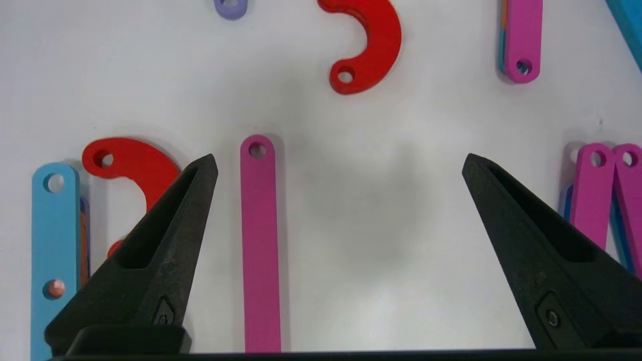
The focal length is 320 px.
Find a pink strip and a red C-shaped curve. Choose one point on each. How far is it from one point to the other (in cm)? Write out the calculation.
Pink strip: at (262, 306), depth: about 16.1 cm
Red C-shaped curve: at (368, 66), depth: about 18.0 cm
Gap in the image plane: about 13.8 cm
Depth gap = 18.0 - 16.1 = 1.9 cm
Total distance = sqrt(gap in the image plane^2 + depth gap^2) = sqrt(13.8^2 + 1.9^2) = 13.9 cm
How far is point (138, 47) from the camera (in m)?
0.18
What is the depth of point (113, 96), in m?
0.17
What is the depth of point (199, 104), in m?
0.18
